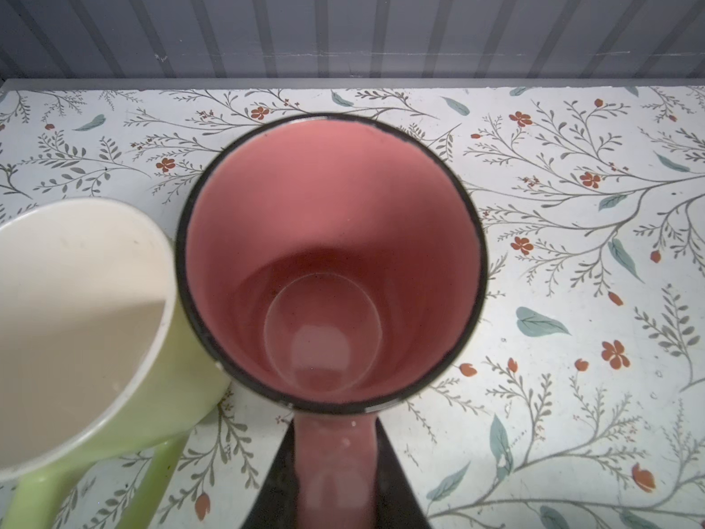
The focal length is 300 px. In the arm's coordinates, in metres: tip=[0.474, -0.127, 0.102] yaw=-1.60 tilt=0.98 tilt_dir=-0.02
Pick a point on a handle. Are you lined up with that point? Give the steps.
Handle: at (334, 442)
Going straight down, the gripper lands at: (331, 435)
Gap right in the picture: about 0.001 m
Gap up in the picture: about -0.002 m
Picture right, in the arm's axes = (cos(yaw), sin(yaw)) = (cos(-1.60), sin(-1.60)) = (-0.029, -1.000)
Picture up, in the arm's axes = (-sin(yaw), cos(yaw)) = (1.000, -0.029)
Move = gap right * picture right + gap up * picture up = 0.001 * (-0.029, -1.000) + (-0.002) * (1.000, -0.029) = (-0.002, -0.001) m
Goal = tip + move = (0.474, -0.127) + (-0.002, -0.001) = (0.472, -0.128) m
Length of the move = sqrt((-0.002)^2 + (-0.001)^2) = 0.002 m
Lined up (within 0.02 m)? 0.002 < 0.02, so yes
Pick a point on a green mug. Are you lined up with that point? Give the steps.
Green mug: at (60, 371)
Going straight down, the gripper lands at: (331, 435)
Gap right in the picture: about -0.119 m
Gap up in the picture: about 0.025 m
Picture right, in the arm's axes = (cos(yaw), sin(yaw)) = (cos(-1.60), sin(-1.60)) = (-0.029, -1.000)
Picture up, in the arm's axes = (-sin(yaw), cos(yaw)) = (1.000, -0.029)
Move = gap right * picture right + gap up * picture up = -0.119 * (-0.029, -1.000) + 0.025 * (1.000, -0.029) = (0.028, 0.118) m
Goal = tip + move = (0.474, -0.127) + (0.028, 0.118) = (0.502, -0.009) m
Length of the move = sqrt(0.028^2 + 0.118^2) = 0.121 m
Lined up (within 0.02 m)? 0.121 >= 0.02, so no
